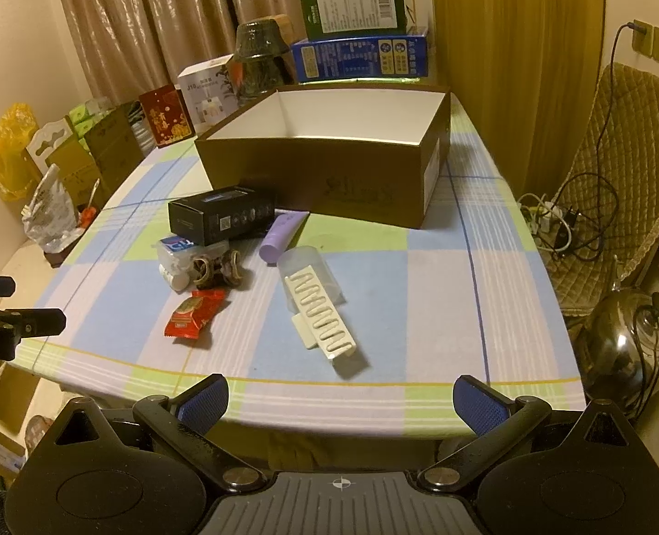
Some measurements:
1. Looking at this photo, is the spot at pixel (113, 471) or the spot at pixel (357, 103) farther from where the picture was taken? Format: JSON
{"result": "spot at pixel (357, 103)"}
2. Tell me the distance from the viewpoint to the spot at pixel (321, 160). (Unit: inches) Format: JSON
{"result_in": 16.1}
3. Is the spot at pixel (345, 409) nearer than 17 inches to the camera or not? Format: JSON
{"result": true}
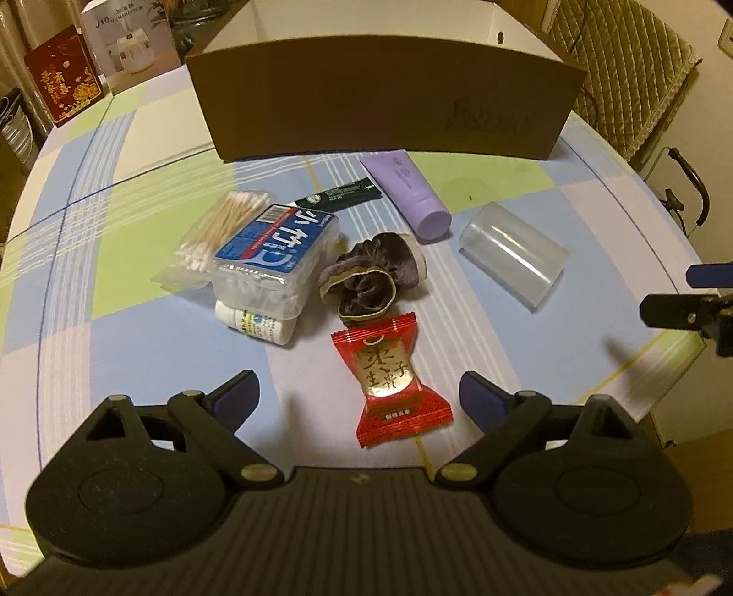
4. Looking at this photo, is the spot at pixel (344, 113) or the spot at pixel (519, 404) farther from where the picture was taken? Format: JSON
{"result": "spot at pixel (344, 113)"}
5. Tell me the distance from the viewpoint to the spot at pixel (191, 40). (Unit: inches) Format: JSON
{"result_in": 14.7}
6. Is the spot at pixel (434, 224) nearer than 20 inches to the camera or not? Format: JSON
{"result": true}
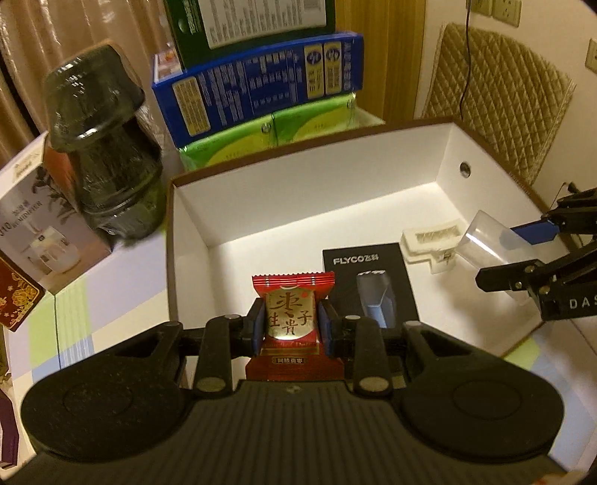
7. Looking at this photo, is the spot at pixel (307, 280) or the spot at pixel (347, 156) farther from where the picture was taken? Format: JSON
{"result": "spot at pixel (347, 156)"}
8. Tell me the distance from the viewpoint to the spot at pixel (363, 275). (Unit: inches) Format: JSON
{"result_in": 9.7}
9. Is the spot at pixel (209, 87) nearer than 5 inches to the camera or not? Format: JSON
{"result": false}
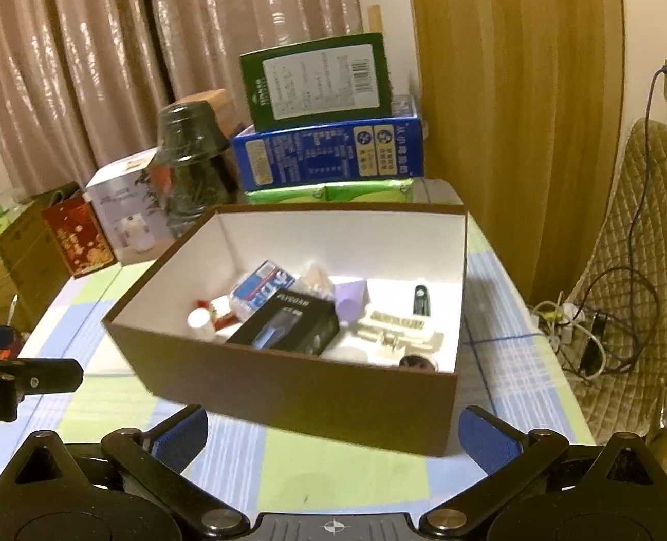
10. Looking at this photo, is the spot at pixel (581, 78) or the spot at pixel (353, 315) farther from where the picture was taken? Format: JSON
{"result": "spot at pixel (581, 78)"}
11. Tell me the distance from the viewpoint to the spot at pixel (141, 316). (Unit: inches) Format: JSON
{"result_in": 15.5}
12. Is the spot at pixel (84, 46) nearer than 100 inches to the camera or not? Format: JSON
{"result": true}
